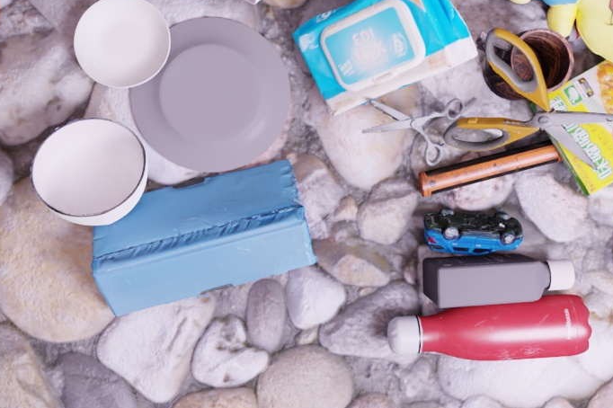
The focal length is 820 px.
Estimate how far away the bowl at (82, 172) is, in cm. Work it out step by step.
Endpoints: (31, 172), (148, 172)
Real span ≈ 12.5 cm
Span in the image = 148 - 31 = 117 px
Distance = focal length × real span / span in the image = 820 × 12.5 / 117 = 87.6 cm
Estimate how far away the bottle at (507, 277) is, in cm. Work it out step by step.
Endpoints: (422, 284), (575, 274)
Real span ≈ 18.1 cm
Span in the image = √((575 - 422)² + (284 - 274)²) = 153 px
Distance = focal length × real span / span in the image = 820 × 18.1 / 153 = 97.0 cm
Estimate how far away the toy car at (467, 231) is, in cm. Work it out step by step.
Endpoints: (424, 229), (523, 234)
Real span ≈ 11.8 cm
Span in the image = √((523 - 424)² + (234 - 229)²) = 99 px
Distance = focal length × real span / span in the image = 820 × 11.8 / 99 = 97.7 cm
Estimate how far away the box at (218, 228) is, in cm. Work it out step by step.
Endpoints: (91, 266), (304, 211)
Real span ≈ 25.0 cm
Span in the image = √((304 - 91)² + (266 - 211)²) = 220 px
Distance = focal length × real span / span in the image = 820 × 25.0 / 220 = 93.2 cm
